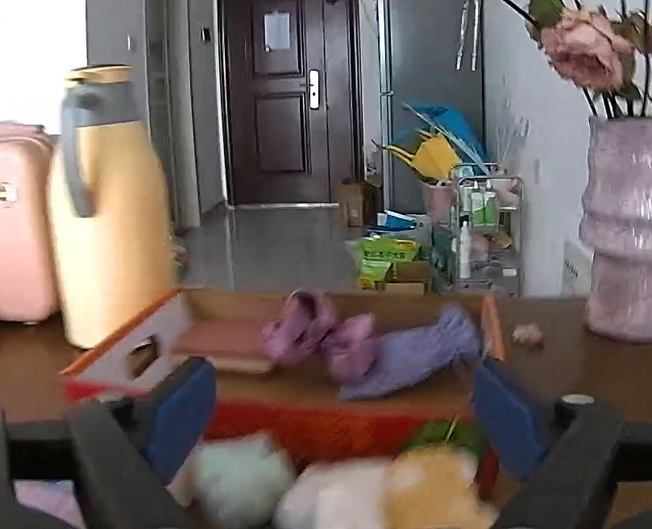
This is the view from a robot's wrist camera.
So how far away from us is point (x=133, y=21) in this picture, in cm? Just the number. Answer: 316.3
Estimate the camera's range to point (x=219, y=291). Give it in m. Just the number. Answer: 0.624
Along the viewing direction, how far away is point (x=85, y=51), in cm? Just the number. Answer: 263.5
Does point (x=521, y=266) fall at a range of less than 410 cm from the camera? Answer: yes
